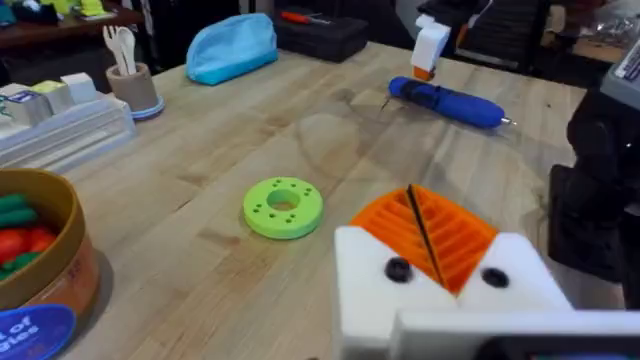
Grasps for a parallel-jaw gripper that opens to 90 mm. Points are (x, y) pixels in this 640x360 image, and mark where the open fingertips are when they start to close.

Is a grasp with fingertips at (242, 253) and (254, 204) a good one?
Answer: No

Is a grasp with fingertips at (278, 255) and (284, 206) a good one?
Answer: Yes

